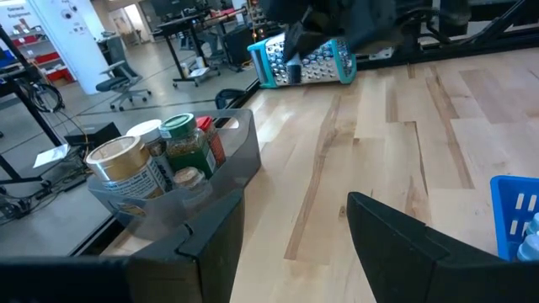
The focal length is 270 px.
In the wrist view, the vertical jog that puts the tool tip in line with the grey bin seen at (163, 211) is 9.2 cm down.
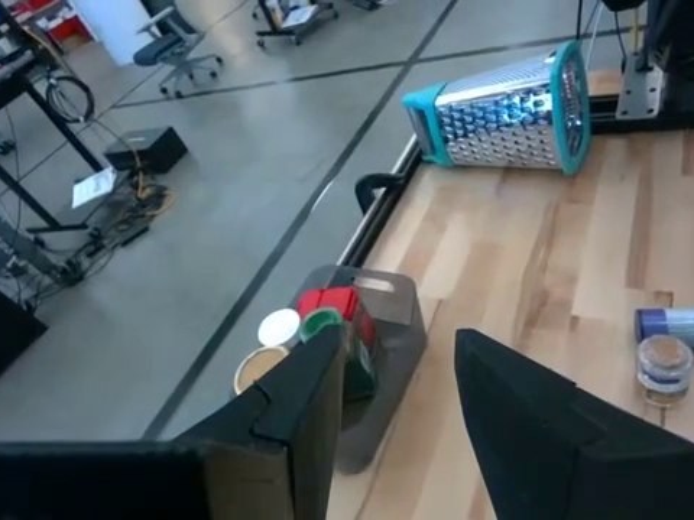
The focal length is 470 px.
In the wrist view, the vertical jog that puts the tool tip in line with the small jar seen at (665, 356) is 13.7 cm down.
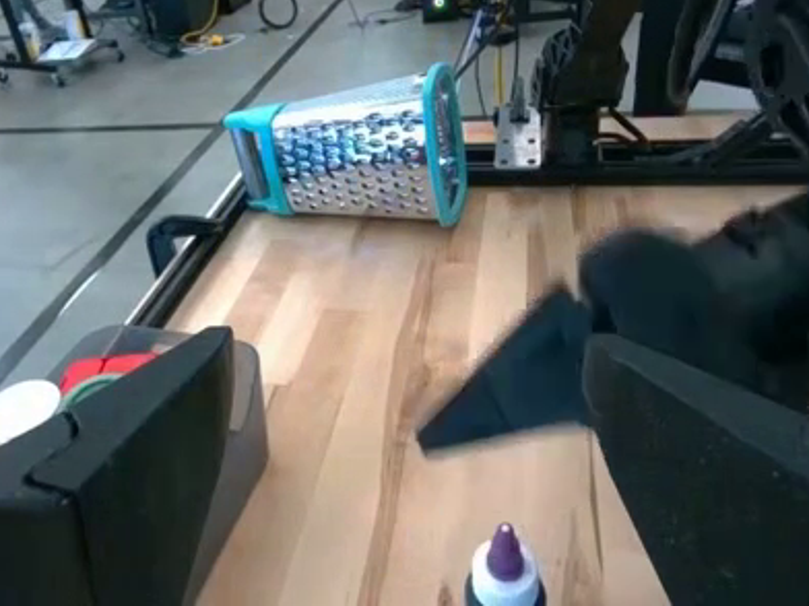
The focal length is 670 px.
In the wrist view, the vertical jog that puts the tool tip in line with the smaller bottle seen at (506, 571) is 16.3 cm down.
